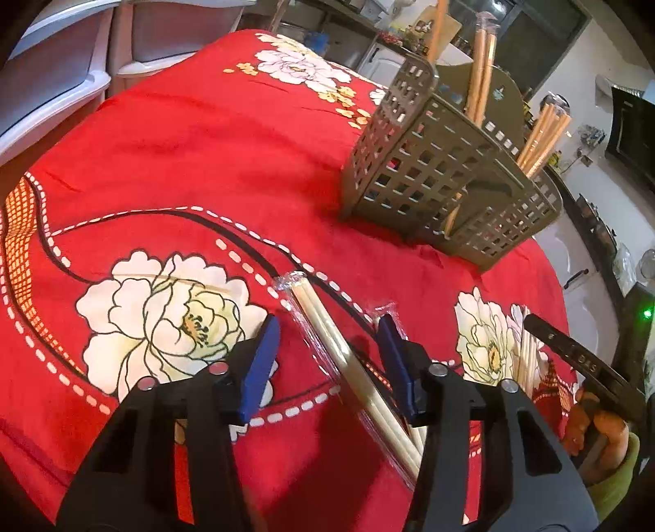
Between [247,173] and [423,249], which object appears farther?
[423,249]

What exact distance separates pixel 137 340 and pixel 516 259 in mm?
396

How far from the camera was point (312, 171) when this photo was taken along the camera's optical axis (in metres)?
0.188

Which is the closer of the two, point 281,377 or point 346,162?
point 281,377

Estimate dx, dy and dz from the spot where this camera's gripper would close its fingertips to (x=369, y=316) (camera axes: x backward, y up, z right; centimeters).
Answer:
(-1.0, 0.4, 2.4)

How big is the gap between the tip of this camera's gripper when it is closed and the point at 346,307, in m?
0.016

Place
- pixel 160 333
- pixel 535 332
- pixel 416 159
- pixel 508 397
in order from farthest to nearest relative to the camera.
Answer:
pixel 535 332 → pixel 416 159 → pixel 160 333 → pixel 508 397

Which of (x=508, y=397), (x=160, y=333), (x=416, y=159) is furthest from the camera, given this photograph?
(x=416, y=159)

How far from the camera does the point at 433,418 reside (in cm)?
6.0

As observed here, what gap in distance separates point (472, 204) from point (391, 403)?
15.4 cm

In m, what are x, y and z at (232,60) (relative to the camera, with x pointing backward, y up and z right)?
(-0.266, 0.297, -0.139)

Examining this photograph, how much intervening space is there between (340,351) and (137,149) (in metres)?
0.186

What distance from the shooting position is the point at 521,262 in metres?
0.282

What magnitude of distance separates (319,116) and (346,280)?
20.5 centimetres

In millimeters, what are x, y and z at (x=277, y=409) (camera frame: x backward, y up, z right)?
(-95, -64, -21)

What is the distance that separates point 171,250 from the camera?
0.356ft

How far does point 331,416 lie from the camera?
10.2 cm

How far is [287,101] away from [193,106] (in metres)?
0.113

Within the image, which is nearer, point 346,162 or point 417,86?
point 417,86

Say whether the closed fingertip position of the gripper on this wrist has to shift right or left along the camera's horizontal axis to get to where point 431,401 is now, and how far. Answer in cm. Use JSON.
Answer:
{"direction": "right", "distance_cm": 3.4}

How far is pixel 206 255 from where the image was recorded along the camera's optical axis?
0.117 metres

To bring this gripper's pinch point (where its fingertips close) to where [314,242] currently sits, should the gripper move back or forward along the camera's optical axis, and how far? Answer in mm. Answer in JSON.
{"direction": "forward", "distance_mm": 21}

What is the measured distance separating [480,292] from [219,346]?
217mm

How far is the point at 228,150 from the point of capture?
16.2cm

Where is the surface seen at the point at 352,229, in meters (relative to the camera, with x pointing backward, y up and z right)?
(-0.172, 0.022, 0.018)

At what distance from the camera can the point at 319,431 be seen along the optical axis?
0.096 metres

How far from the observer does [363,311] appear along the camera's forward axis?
0.461 feet
